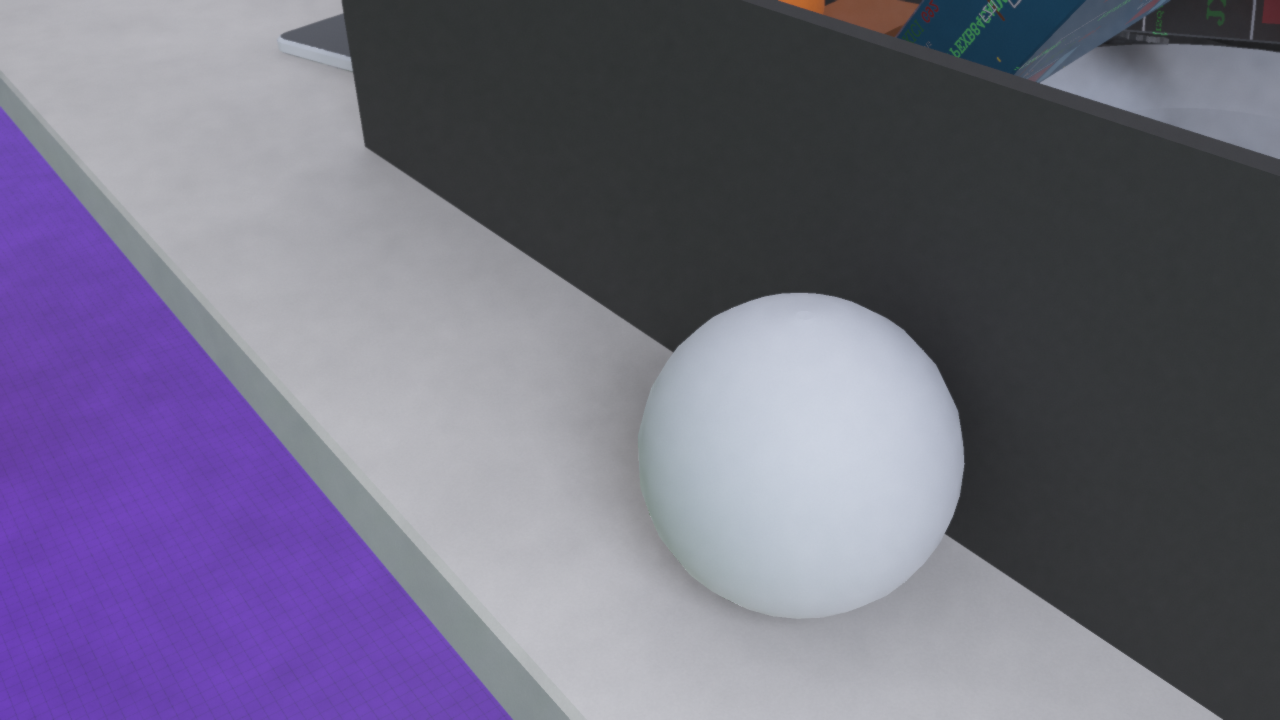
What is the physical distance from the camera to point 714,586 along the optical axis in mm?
273

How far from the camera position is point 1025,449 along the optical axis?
283 millimetres

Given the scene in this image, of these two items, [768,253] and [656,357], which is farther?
[656,357]

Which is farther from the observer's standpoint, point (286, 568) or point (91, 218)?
point (91, 218)

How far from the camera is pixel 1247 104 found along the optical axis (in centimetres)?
53.5

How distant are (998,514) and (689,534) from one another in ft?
0.274

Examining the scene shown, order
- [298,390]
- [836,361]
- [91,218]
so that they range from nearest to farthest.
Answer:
[836,361] < [298,390] < [91,218]

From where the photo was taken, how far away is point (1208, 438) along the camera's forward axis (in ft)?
0.793

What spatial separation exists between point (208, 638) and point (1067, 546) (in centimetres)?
105.3

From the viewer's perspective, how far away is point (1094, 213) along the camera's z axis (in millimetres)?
245

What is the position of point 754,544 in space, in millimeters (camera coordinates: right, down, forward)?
(24, 38, 254)

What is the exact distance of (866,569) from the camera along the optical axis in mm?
257

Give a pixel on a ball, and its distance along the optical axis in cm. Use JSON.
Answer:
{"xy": [800, 455], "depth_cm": 24.8}

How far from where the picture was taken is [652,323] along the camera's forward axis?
399mm

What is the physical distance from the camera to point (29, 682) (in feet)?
3.722

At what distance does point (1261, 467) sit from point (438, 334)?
0.842 ft

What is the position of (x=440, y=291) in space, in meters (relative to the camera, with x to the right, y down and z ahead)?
(-0.071, -0.024, 0.434)

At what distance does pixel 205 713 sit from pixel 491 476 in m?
0.877
